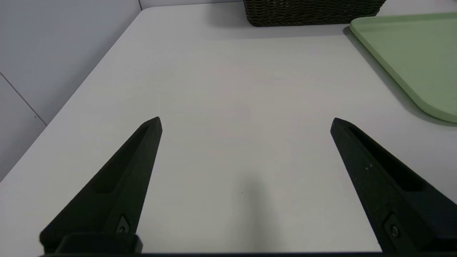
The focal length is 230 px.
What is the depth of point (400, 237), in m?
0.073
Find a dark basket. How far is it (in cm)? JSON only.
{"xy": [269, 13], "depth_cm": 41.2}
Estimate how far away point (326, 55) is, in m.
0.347
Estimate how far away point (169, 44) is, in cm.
41.2
